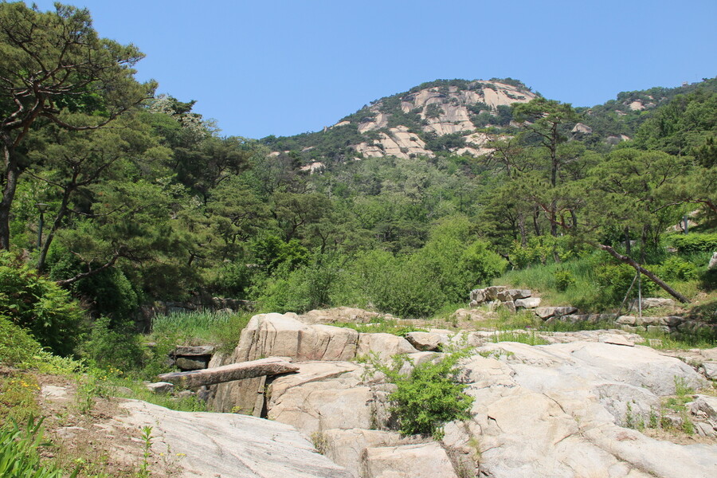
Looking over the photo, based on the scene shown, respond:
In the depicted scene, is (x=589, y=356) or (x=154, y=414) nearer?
(x=154, y=414)

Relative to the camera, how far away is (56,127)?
18.0 metres

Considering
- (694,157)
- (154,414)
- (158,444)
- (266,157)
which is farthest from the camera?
(266,157)

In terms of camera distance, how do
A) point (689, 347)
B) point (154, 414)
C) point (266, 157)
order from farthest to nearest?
1. point (266, 157)
2. point (689, 347)
3. point (154, 414)

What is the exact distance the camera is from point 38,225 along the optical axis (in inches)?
719

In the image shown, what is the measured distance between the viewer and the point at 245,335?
9625mm

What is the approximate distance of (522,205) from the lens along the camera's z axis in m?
15.7

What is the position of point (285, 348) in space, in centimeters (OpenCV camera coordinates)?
(-147, 221, 930)

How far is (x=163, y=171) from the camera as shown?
28.7 meters

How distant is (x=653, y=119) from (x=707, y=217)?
58.7 m

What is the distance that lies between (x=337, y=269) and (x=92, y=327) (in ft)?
26.8

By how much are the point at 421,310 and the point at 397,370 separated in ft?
27.7

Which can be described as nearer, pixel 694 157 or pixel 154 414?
pixel 154 414

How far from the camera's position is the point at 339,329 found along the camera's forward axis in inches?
381

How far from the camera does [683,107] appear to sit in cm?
5650

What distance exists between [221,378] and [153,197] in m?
9.43

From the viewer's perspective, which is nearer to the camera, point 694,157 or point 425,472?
point 425,472

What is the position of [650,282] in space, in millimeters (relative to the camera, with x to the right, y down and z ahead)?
(8667, 1289, 13680)

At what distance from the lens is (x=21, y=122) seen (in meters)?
11.6

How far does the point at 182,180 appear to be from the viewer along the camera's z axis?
117ft

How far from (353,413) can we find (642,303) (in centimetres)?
1026

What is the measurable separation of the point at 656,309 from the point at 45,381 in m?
13.9

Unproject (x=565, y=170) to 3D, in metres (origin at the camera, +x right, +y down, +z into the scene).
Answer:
(11.38, -3.79, 25.38)
